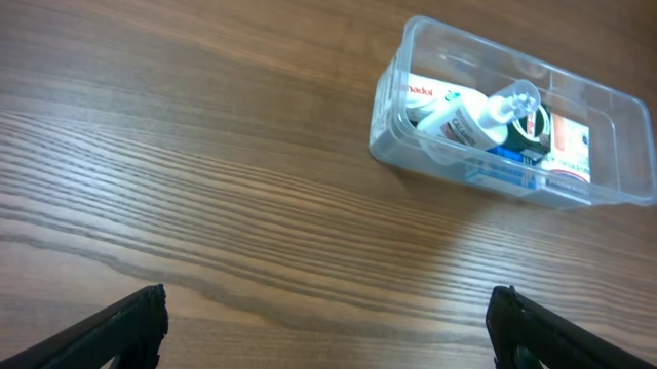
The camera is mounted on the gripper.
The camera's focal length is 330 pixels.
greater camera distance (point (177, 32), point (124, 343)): point (177, 32)
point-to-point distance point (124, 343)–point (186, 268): 25.0 centimeters
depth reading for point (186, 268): 30.8 centimeters
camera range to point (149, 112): 33.3 centimeters
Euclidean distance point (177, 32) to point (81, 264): 25.3 centimeters
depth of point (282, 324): 31.9 centimeters
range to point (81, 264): 28.6 centimeters
